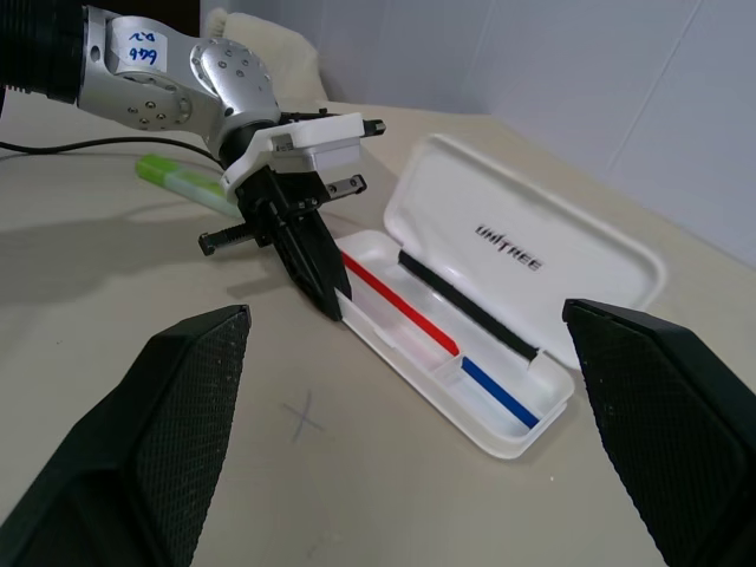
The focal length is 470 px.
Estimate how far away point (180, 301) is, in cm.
28.7
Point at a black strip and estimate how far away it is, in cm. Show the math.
Position in the image: (466, 310)
Edge pixels: (399, 256), (534, 357)
Size in pixels = sqrt((534 - 399)^2 + (357 - 256)^2) = 169 px
Real size ≈ 12.6 cm
Distance from the camera = focal length * real size / size in pixels = 470 * 12.6 / 169 = 35.0 cm
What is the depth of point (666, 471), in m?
0.07
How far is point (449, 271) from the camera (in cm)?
34.8
